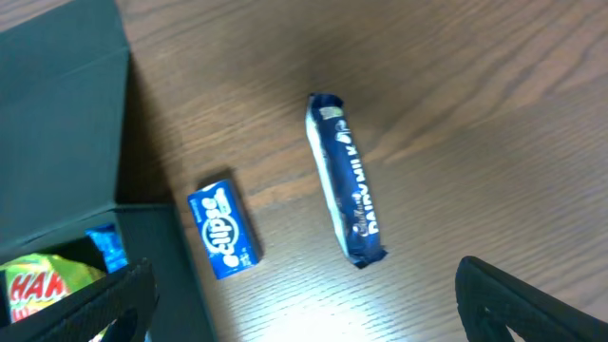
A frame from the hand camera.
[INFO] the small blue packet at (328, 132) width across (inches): 1.4
